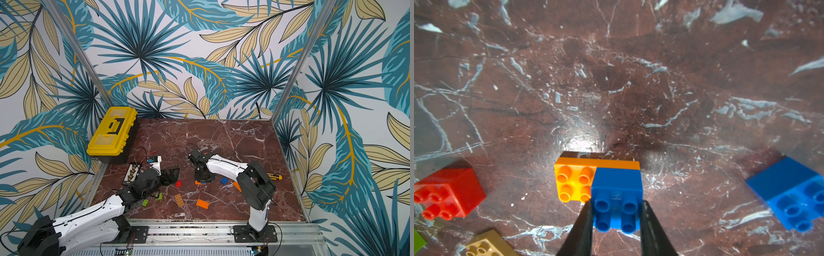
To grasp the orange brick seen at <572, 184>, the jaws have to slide left.
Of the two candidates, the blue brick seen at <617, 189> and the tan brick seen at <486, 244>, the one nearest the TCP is the blue brick.
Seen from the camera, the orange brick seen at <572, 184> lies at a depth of 11 cm.
